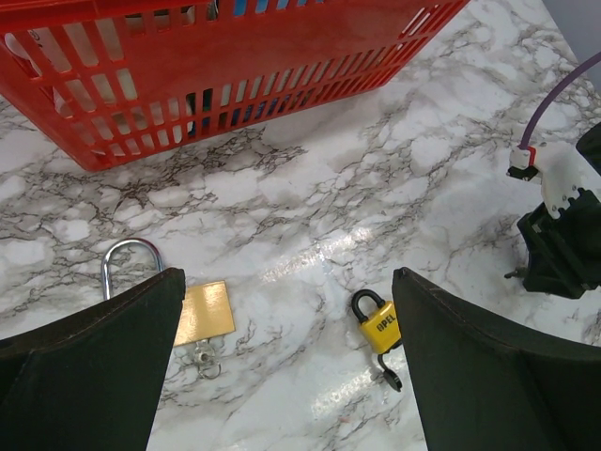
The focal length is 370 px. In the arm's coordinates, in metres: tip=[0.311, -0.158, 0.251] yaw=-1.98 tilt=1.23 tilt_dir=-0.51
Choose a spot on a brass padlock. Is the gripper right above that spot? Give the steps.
Brass padlock: at (202, 312)
Going straight down, the gripper lands at: (233, 323)
Offset right in the picture ~ -0.029 m
Offset up in the picture ~ 0.009 m
Picture right, in the arm's axes = (cos(yaw), sin(yaw)) = (cos(-1.98), sin(-1.98)) = (-0.398, -0.917)
Picture up, in the arm's axes = (-sin(yaw), cos(yaw)) = (0.917, -0.398)
Move = offset right * picture right + offset up * picture up = -0.029 * (-0.398, -0.917) + 0.009 * (0.917, -0.398) = (0.020, 0.023) m
New position = tip + move = (0.311, -0.158) + (0.020, 0.023) = (0.331, -0.135) m
Distance to move = sqrt(0.020**2 + 0.023**2) = 0.030 m
Lined up (within 0.02 m)? 0.030 >= 0.02, so no
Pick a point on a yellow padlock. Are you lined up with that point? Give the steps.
Yellow padlock: at (377, 324)
Going straight down, the gripper lands at: (233, 323)
Offset right in the picture ~ 0.145 m
Offset up in the picture ~ 0.001 m
Picture right, in the arm's axes = (cos(yaw), sin(yaw)) = (cos(-1.98), sin(-1.98)) = (-0.398, -0.917)
Picture up, in the arm's axes = (-sin(yaw), cos(yaw)) = (0.917, -0.398)
Move = offset right * picture right + offset up * picture up = 0.145 * (-0.398, -0.917) + 0.001 * (0.917, -0.398) = (-0.057, -0.133) m
New position = tip + move = (0.311, -0.158) + (-0.057, -0.133) = (0.254, -0.291) m
Distance to move = sqrt((-0.057)**2 + (-0.133)**2) = 0.145 m
Lined up (within 0.02 m)? 0.145 >= 0.02, so no
